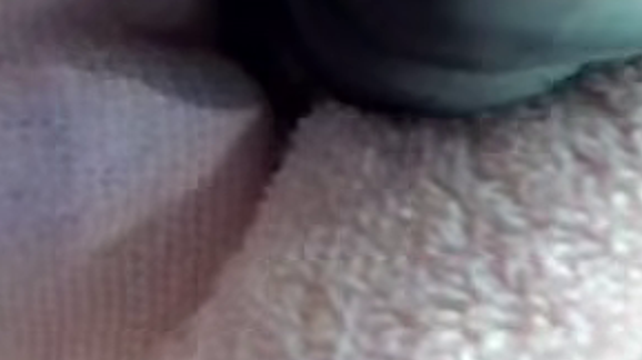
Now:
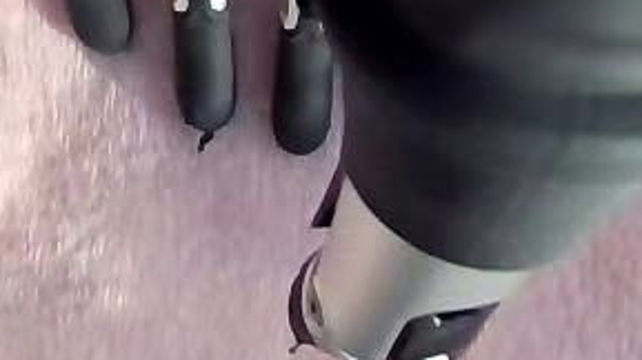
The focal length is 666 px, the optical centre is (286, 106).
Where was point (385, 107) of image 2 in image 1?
on the gripper
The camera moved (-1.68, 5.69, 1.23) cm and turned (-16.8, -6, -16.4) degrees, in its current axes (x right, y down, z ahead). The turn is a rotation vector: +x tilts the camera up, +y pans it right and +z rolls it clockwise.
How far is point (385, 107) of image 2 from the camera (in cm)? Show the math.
Match in image 1: it moves with the camera, so can't triangulate
Estimated depth ≈ 5.1 cm
